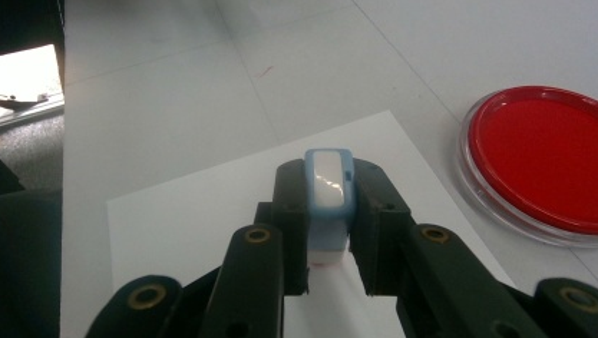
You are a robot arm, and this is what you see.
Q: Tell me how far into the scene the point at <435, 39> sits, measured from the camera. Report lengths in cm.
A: 19.9 centimeters, roughly.
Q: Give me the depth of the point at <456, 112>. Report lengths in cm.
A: Approximately 16.7 centimeters.
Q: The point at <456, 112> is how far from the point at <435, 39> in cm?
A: roughly 6.2 centimeters
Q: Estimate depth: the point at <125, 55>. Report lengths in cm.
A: Depth: 20.2 centimeters.
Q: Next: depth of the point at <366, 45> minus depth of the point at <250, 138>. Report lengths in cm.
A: Around 3.5 centimeters, I think.
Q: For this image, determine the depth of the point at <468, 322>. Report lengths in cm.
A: Around 4.6 centimeters.
